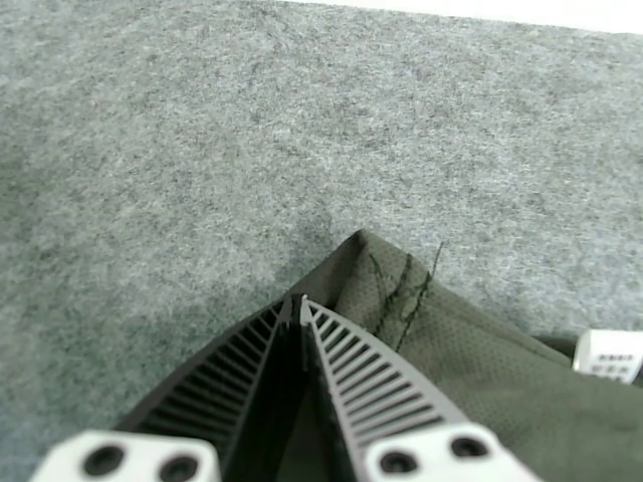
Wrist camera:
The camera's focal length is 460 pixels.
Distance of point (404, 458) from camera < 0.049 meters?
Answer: No
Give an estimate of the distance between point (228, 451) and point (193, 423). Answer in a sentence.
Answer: My estimate is 0.010 meters.
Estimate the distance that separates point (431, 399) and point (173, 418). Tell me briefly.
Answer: ~0.049 meters
